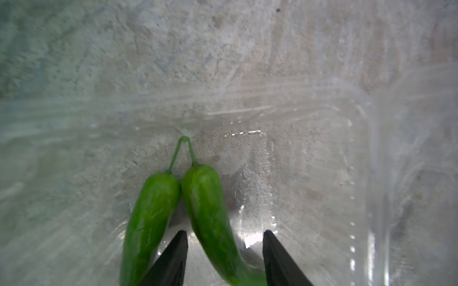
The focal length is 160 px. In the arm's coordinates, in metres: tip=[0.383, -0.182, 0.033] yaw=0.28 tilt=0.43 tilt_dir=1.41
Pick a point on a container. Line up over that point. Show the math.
Container: at (309, 148)
Going straight down, the gripper lands at: (225, 236)
Error right in the picture ≈ 0.065 m
Error up in the picture ≈ 0.046 m
Picture right, in the arm's axes = (cos(yaw), sin(yaw)) = (cos(0.28), sin(0.28)) = (0.961, 0.276)
Picture up, in the arm's axes = (-sin(yaw), cos(yaw)) = (-0.276, 0.961)
Move = error right · picture right + error up · picture up = 0.065 · (0.961, 0.276) + 0.046 · (-0.276, 0.961) = (0.050, 0.062) m
New position = tip + move = (0.383, -0.182) + (0.050, 0.062) = (0.433, -0.120) m
Distance to move = √(0.050² + 0.062²) = 0.080 m
Already lined up (within 0.02 m)? 0.080 ≥ 0.02, so no
